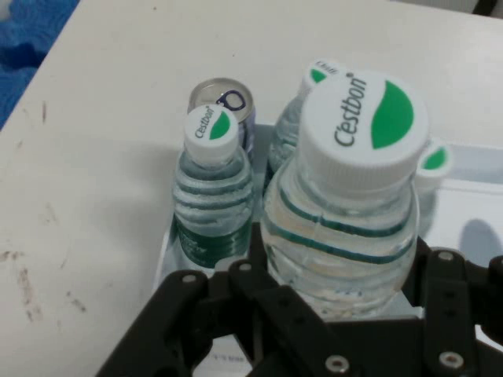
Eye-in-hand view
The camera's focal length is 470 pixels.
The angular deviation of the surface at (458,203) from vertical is 83°.
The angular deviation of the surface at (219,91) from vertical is 79°.
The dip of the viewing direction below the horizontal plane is 58°.
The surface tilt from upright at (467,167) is 1°.
